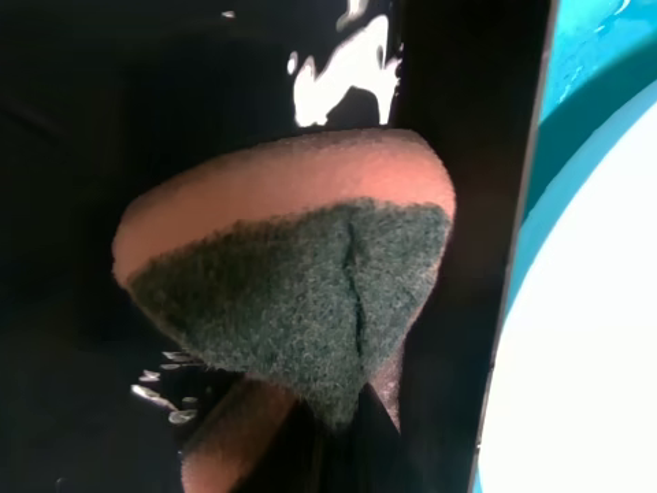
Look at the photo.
Q: Compute the depth of the orange sponge at (294, 274) in camera coordinates. In metres, please.
A: About 0.086 metres from the camera.
Q: How far does the black tray at (8, 206) lie from the point of view of this shot (metres)?
A: I'd say 0.082 metres.
Q: How far is the point at (25, 196) from where the picture was taken (metres)?
A: It's roughly 0.082 metres from the lens.
Q: What is the depth separation between the point at (212, 306) and the point at (650, 329), the farther of the two (metres)?
A: 0.044 metres behind.
Q: Where along the depth axis is the point at (270, 463), counting from the camera (metres)?
A: It's roughly 0.061 metres from the lens.
Q: What depth does the camera see the point at (29, 325) at (metres)?
A: Approximately 0.091 metres.
Q: Depth reading at the point at (3, 344) (metres)?
A: I'd estimate 0.090 metres.
